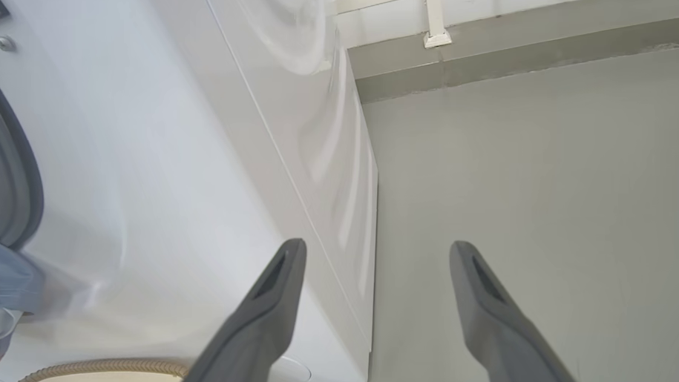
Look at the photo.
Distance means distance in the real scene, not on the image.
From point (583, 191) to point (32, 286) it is 0.686 m.
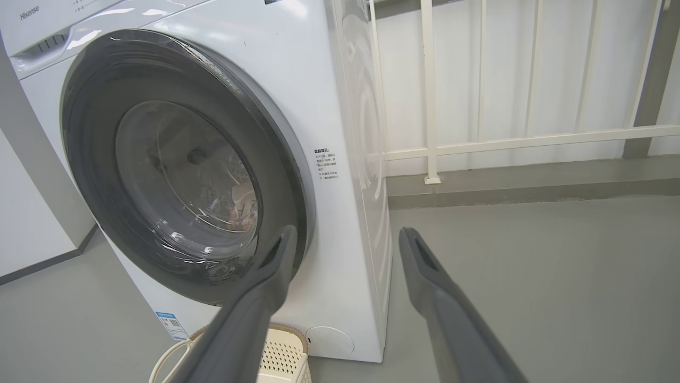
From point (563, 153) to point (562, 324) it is 0.851 m.
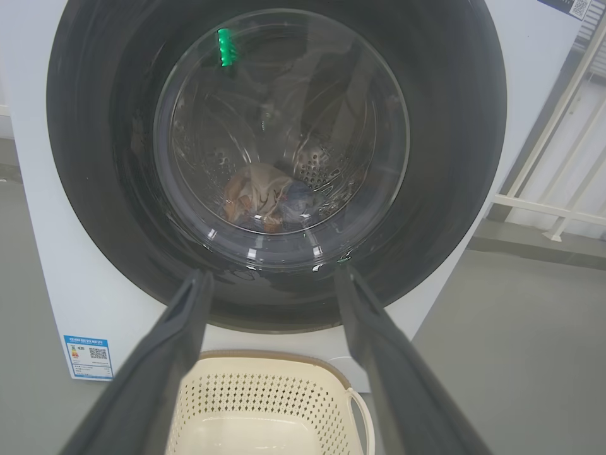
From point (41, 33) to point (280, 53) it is 0.226 m.
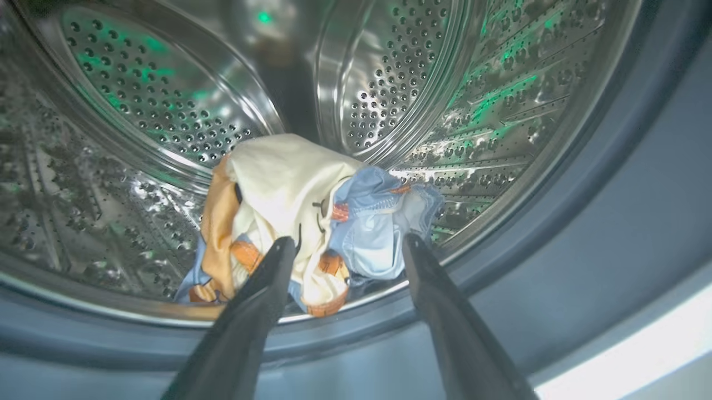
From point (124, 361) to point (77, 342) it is 0.027 m.
